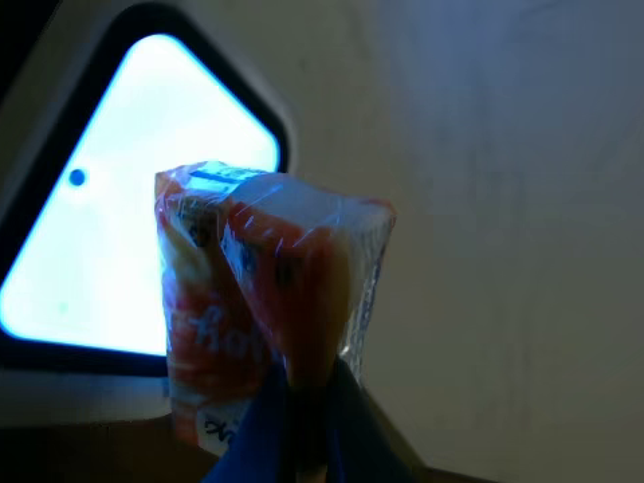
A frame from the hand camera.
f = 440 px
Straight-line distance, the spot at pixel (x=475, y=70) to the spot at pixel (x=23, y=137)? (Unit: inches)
That's roughly 5.5in.
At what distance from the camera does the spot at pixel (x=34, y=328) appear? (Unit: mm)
About 87mm.
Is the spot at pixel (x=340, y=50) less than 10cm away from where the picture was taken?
no
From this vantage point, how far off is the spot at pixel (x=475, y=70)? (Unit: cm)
It's about 15.3cm away.
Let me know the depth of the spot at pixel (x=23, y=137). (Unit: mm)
75mm from the camera.
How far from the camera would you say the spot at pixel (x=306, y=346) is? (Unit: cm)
The spot at pixel (x=306, y=346) sits about 7.8cm away.
